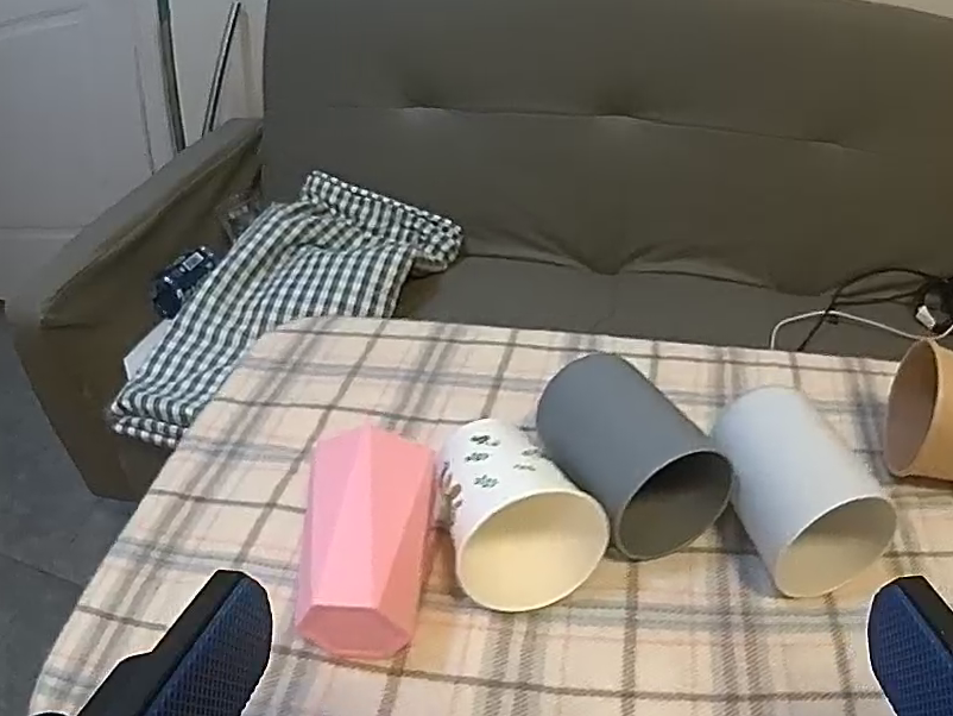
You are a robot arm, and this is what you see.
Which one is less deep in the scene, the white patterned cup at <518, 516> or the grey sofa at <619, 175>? white patterned cup
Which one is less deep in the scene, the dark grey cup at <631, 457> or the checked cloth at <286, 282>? dark grey cup
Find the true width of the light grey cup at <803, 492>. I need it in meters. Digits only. 0.067
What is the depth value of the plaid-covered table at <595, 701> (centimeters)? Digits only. 29.9
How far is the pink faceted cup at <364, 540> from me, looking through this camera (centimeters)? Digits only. 30.0
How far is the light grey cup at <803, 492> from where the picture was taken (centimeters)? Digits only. 32.7
